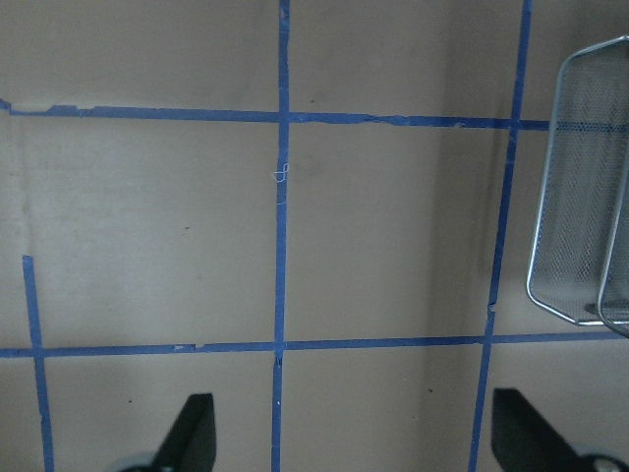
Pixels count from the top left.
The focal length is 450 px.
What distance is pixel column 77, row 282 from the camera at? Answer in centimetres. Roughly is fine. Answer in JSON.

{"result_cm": 45}

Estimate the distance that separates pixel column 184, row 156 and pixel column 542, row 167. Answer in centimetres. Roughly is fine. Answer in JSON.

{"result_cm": 37}

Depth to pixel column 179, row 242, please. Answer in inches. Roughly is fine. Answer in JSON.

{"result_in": 18}

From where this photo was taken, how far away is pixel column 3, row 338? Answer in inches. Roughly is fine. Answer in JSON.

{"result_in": 18}

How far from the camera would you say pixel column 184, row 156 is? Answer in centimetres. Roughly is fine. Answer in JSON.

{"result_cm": 43}

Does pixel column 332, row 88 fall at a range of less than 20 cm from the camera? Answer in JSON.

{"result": false}

